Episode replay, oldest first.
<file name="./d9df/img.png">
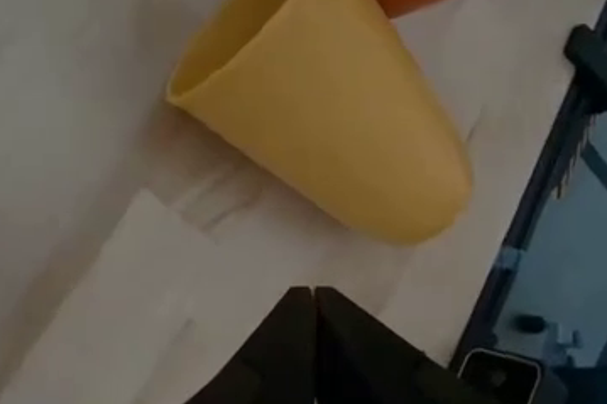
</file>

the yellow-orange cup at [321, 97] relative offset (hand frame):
0.8 cm right, 3.1 cm up, 9.0 cm forward
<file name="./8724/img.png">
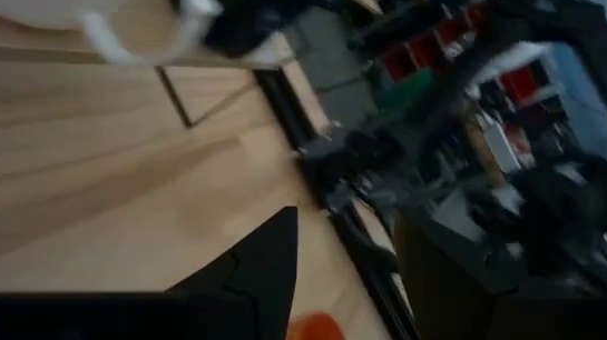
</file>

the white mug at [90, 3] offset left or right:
10.8 cm left
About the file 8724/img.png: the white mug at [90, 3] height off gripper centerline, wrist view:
6.7 cm up
